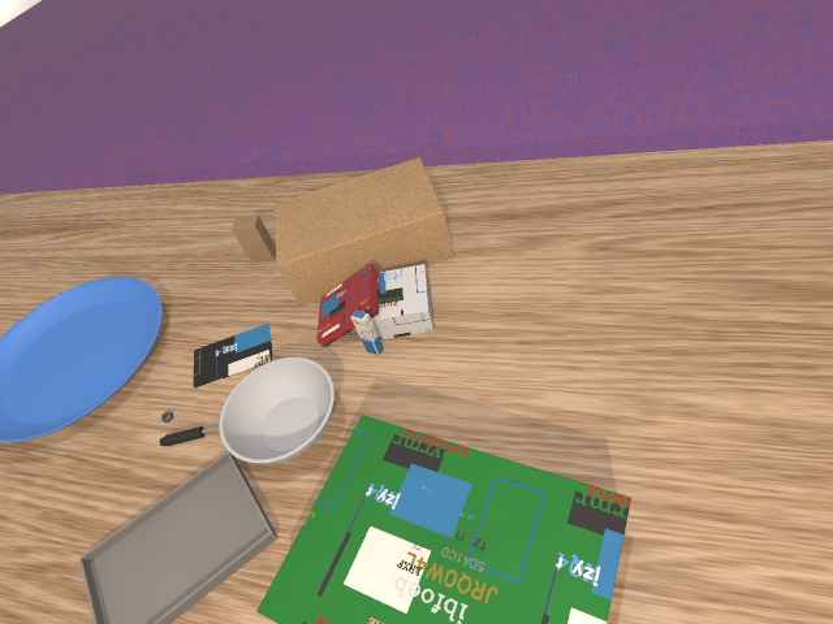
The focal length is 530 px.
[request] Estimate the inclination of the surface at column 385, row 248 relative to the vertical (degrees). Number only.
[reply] 0
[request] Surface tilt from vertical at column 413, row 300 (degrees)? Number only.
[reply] 90
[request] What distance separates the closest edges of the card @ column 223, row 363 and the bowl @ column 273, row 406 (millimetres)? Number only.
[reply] 44
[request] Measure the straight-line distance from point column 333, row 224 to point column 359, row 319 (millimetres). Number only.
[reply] 135
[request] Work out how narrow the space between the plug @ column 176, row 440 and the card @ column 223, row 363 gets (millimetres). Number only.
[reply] 53
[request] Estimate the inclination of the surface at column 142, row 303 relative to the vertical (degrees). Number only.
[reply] 66
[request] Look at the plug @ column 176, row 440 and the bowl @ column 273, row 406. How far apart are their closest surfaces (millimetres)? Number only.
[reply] 26
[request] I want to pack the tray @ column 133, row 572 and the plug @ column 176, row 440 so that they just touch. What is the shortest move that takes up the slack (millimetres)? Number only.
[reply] 33
